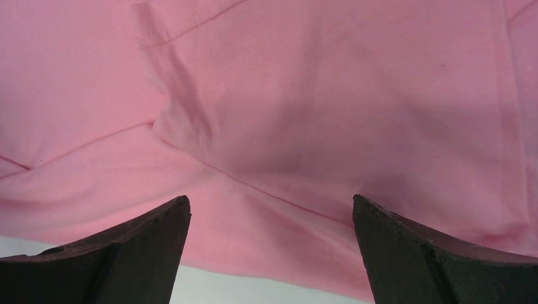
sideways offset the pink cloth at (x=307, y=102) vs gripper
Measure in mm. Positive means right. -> +20
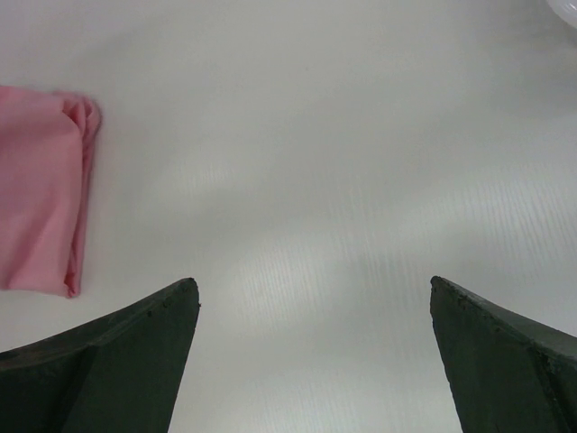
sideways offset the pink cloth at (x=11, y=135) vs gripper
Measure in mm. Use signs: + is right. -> -328
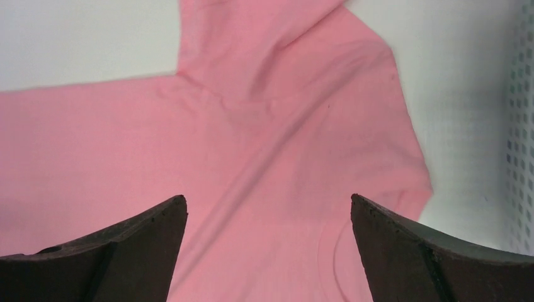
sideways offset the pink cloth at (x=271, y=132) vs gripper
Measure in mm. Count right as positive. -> +2
